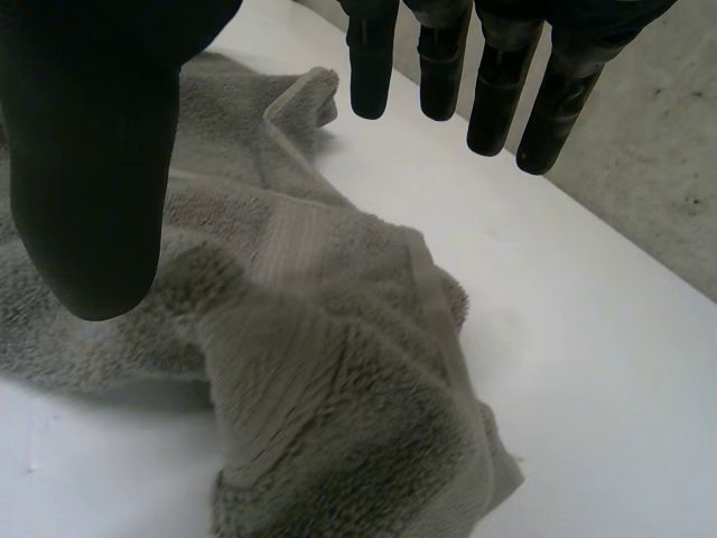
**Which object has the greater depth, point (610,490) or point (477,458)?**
Point (610,490).

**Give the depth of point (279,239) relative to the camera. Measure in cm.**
24.4 centimeters.

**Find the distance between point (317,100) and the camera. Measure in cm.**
34.0 centimeters.

